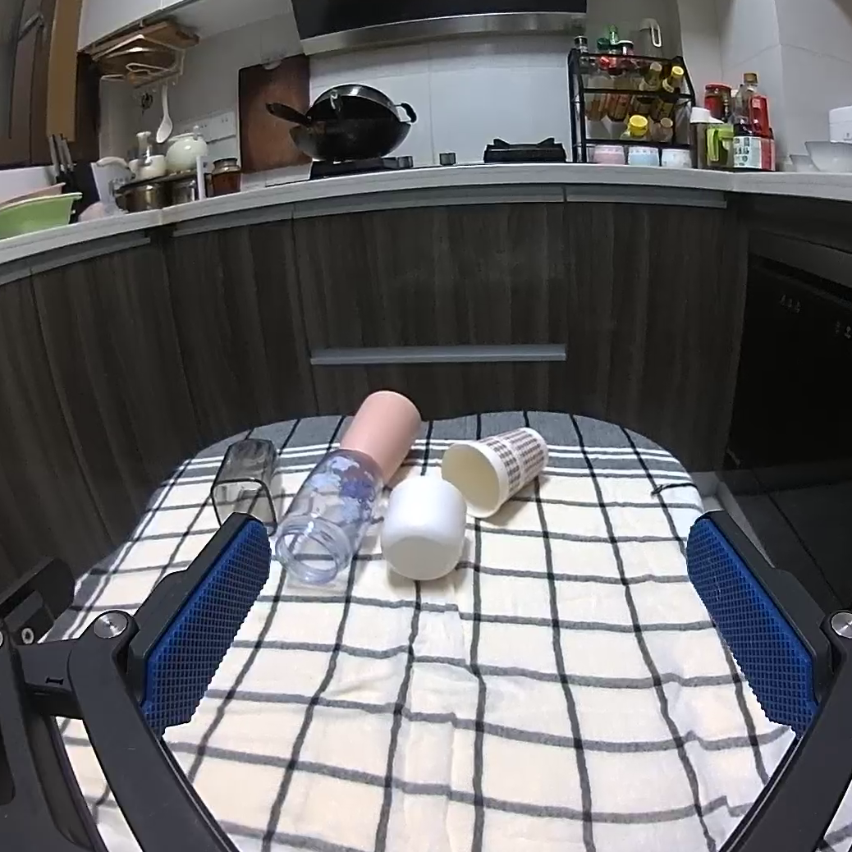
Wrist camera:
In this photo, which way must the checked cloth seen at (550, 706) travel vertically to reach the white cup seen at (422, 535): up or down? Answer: up
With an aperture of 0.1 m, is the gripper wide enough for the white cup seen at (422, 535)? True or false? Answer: true
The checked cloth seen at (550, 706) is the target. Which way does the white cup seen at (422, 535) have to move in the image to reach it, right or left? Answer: right
